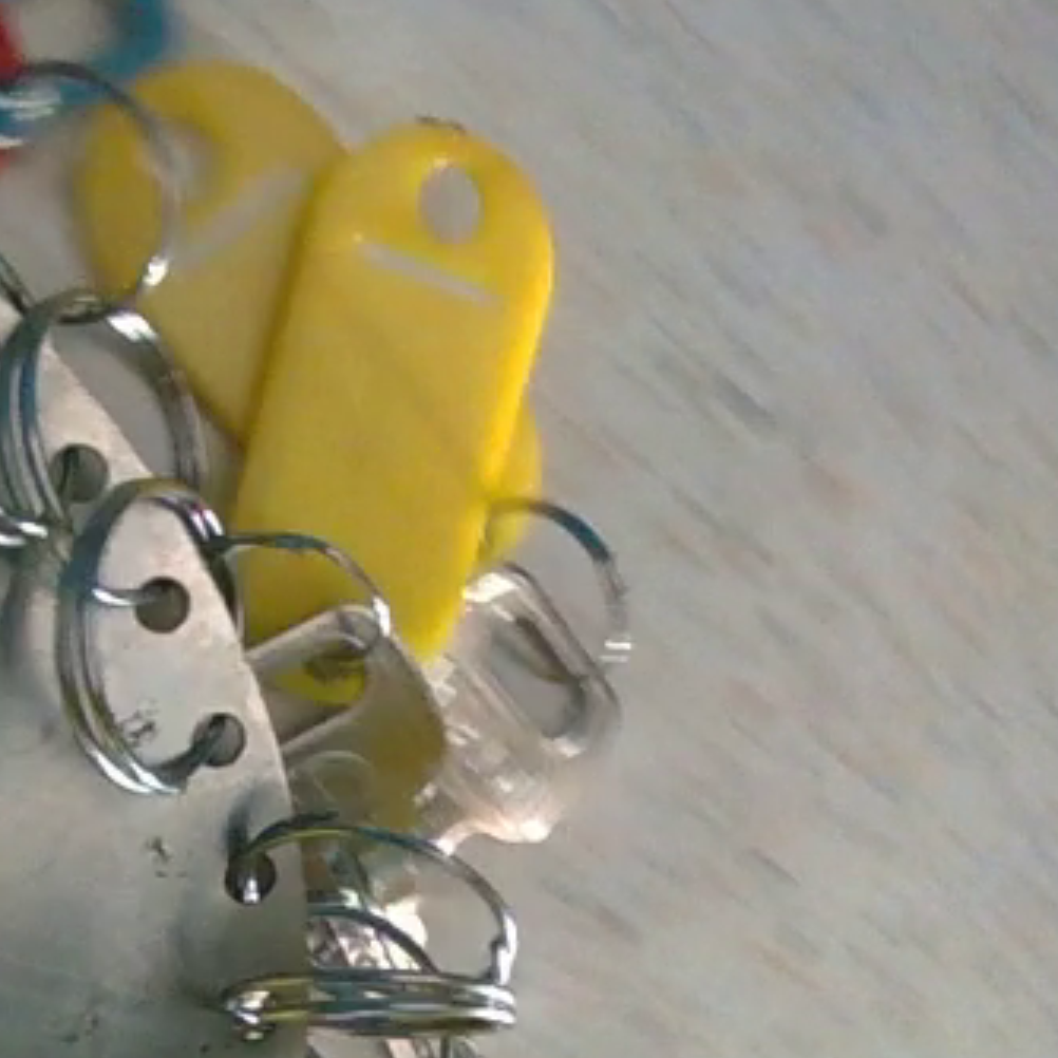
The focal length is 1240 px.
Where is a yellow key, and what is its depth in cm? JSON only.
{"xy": [410, 324], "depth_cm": 10.3}
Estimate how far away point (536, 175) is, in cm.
11.4
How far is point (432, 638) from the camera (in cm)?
10.8
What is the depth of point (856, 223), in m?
0.135
